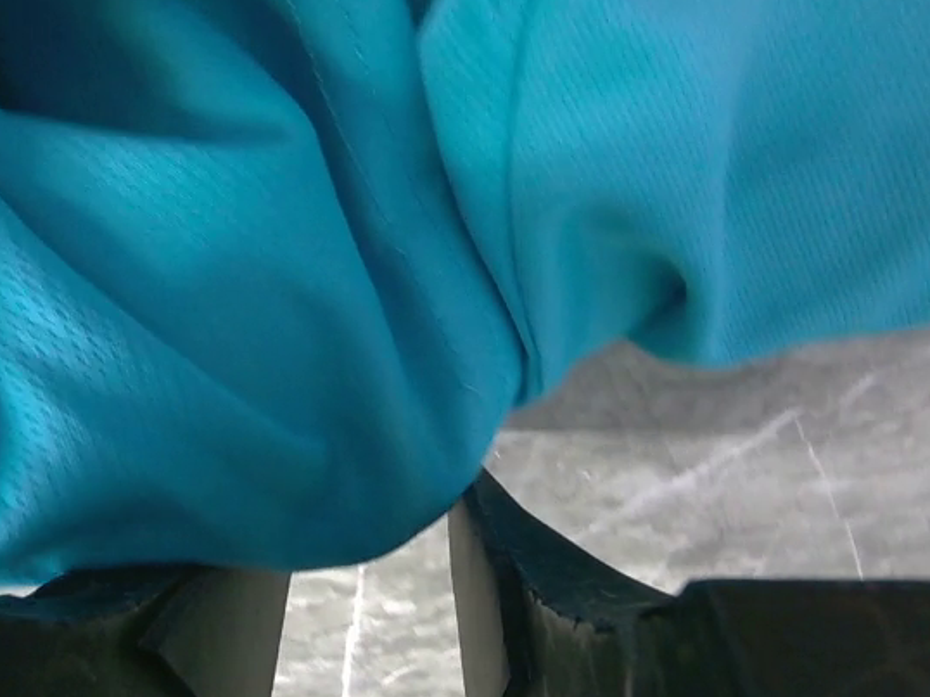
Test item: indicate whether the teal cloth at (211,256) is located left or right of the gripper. left
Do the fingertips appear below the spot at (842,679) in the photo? no
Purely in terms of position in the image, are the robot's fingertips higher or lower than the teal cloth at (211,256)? lower
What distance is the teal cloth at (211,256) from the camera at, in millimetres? 86 mm
